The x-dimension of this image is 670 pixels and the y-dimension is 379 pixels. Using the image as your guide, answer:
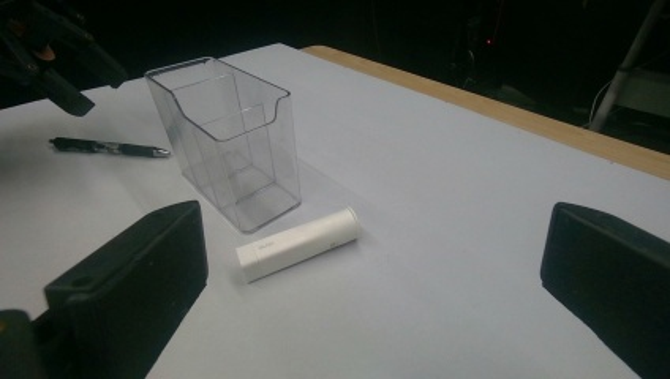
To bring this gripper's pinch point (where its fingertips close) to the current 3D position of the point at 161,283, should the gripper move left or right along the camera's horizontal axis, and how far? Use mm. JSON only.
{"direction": "left", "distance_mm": 44}

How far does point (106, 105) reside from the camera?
0.47 meters

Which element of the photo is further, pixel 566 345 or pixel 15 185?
pixel 15 185

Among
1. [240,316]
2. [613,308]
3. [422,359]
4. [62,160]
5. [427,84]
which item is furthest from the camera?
[427,84]

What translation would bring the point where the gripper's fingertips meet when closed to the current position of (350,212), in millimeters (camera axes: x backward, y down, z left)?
(-145, 11, -2)

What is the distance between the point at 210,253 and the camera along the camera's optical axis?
0.854 ft

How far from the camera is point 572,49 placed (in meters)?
1.55

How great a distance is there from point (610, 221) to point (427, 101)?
1.377 ft

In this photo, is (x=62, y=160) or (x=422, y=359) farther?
(x=62, y=160)

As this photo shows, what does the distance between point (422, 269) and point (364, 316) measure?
0.06 meters

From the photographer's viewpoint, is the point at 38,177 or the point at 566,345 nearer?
the point at 566,345

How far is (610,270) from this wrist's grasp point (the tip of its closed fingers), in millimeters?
65

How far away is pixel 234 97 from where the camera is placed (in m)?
0.30

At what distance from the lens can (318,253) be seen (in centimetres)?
25.4

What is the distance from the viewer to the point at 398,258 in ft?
0.83

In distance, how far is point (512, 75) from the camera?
188.4 cm

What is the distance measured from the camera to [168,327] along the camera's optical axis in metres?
0.07

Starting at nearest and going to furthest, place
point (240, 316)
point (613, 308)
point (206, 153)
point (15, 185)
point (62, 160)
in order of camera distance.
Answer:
point (613, 308) < point (240, 316) < point (206, 153) < point (15, 185) < point (62, 160)

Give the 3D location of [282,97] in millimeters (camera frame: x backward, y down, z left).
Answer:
(-236, -63, 36)

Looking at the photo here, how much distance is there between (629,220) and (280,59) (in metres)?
0.55

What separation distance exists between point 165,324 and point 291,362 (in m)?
0.14

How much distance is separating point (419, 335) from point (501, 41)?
2.09 m

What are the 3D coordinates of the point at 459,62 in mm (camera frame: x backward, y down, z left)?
(-1810, -672, -656)

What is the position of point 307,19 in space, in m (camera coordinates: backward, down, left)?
(-1.203, -0.596, 0.097)

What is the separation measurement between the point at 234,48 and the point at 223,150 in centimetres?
90.8

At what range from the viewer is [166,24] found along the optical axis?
853 millimetres

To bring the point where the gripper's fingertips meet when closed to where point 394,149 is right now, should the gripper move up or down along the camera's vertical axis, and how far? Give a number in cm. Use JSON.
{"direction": "up", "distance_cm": 5.0}
